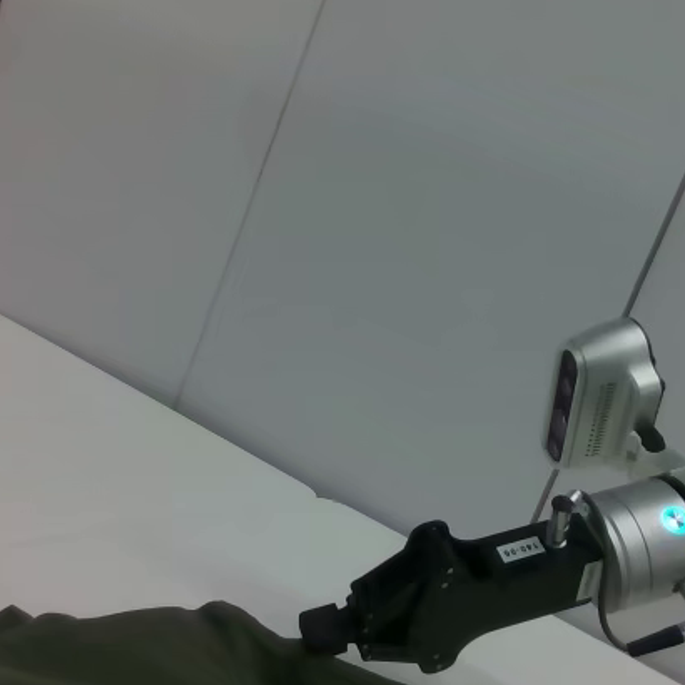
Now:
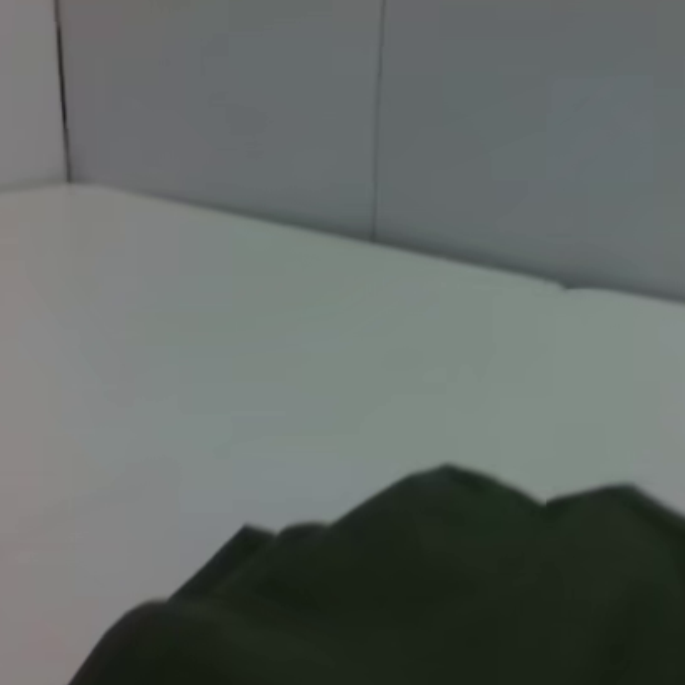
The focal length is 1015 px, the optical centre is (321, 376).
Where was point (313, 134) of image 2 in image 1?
[150, 303]
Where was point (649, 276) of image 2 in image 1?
[384, 503]
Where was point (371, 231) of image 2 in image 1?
[174, 398]
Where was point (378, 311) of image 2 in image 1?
[162, 467]
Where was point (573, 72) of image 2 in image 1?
[369, 328]
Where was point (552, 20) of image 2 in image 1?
[363, 284]
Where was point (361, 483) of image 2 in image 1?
[113, 598]
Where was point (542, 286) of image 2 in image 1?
[300, 486]
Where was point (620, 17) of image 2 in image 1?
[413, 300]
